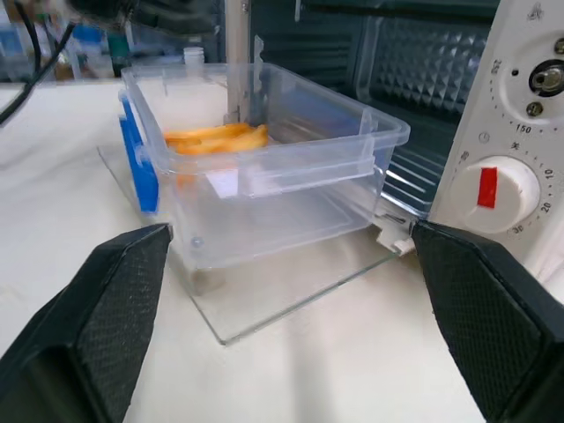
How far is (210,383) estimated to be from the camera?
16.9cm

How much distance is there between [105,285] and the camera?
0.065 meters

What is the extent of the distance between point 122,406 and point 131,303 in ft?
0.065

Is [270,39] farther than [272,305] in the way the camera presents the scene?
Yes

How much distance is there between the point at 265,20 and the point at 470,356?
1.191ft

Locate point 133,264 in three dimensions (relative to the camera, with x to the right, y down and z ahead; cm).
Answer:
(-3.1, 1.2, 7.6)

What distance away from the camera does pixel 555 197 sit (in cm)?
16.6

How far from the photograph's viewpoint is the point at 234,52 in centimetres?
35.1

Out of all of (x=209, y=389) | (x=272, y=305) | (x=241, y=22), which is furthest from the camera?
(x=241, y=22)

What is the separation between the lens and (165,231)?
97mm

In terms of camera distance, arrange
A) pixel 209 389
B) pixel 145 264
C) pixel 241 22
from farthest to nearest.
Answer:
pixel 241 22
pixel 209 389
pixel 145 264

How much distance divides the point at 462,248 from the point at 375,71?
0.437 meters

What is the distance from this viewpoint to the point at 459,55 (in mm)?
367

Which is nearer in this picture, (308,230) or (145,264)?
(145,264)

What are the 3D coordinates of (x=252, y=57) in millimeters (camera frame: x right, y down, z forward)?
(-25, -159, 362)

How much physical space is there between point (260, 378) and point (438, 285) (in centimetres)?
11.8

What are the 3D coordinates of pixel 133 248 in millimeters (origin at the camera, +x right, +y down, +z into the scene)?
(-32, 8, 77)

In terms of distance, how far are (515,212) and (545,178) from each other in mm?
20

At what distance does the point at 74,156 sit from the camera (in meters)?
0.401

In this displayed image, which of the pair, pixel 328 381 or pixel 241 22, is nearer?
pixel 328 381

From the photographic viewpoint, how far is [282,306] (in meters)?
0.213

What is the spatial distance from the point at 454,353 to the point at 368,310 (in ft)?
0.445

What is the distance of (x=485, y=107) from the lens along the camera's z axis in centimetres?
18.1
